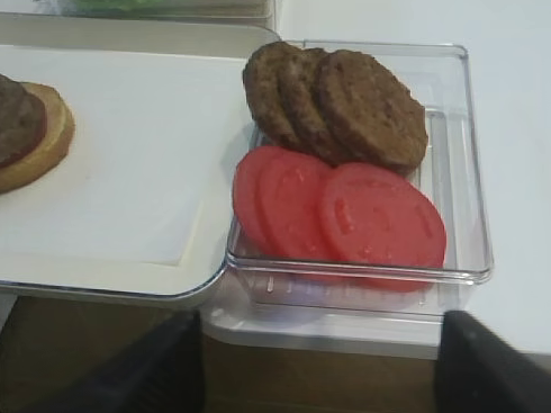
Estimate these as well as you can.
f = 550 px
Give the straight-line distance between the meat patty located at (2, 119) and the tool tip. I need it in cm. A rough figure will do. 32
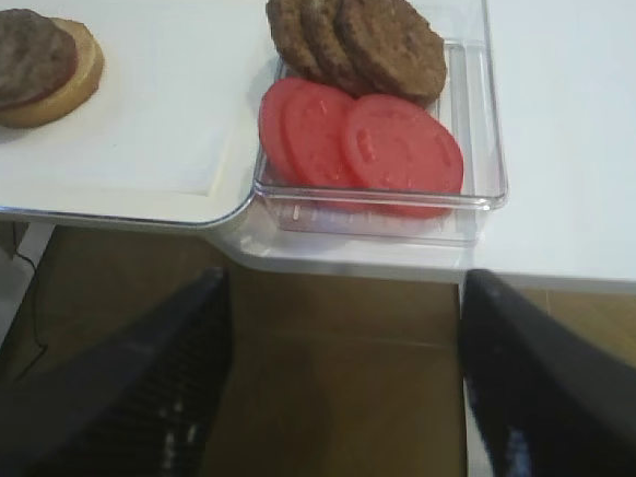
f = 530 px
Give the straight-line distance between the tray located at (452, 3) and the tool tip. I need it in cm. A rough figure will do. 38
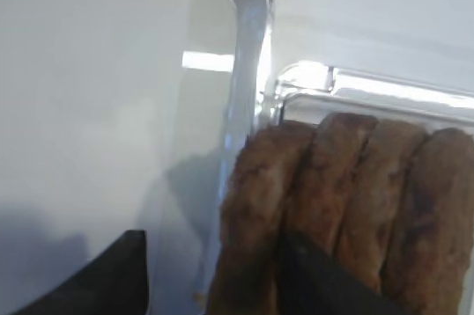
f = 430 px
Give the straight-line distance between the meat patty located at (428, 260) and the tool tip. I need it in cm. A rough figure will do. 7
